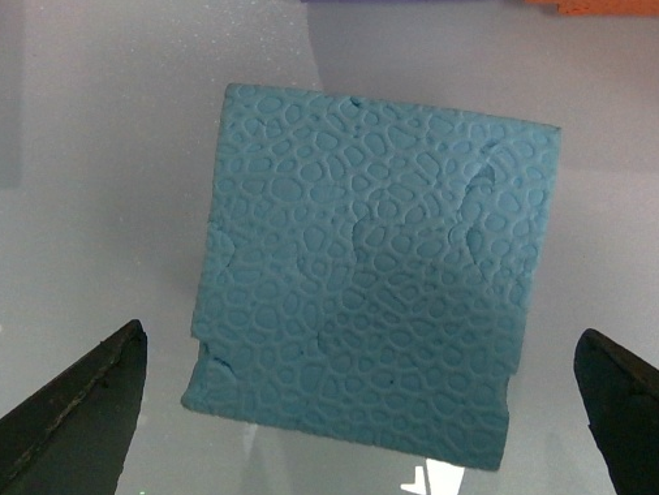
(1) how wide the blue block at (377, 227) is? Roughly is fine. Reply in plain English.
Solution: My estimate is 2 in.
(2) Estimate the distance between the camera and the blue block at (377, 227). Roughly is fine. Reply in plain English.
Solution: Roughly 4 in.
